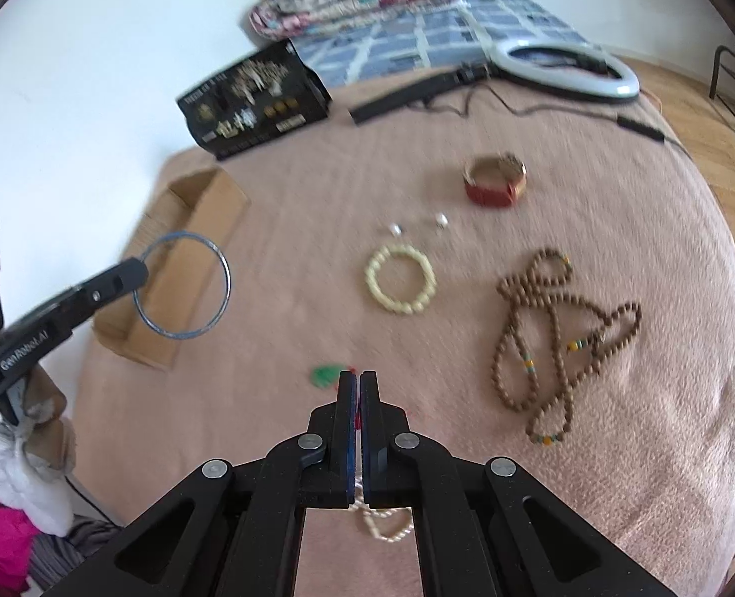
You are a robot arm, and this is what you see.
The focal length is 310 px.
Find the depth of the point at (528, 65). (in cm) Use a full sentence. The distance between the lens and the point at (528, 65) is 28.0 cm.
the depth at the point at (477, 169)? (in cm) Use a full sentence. From the lens, the point at (477, 169) is about 25.6 cm away.
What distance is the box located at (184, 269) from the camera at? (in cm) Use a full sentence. The box located at (184, 269) has a depth from the camera of 29.6 cm.
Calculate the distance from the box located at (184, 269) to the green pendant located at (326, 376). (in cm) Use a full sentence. The vector from the box located at (184, 269) to the green pendant located at (326, 376) has a length of 20.5 cm.
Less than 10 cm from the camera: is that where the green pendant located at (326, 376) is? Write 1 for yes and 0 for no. 0
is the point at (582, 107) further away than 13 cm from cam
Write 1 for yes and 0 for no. 1
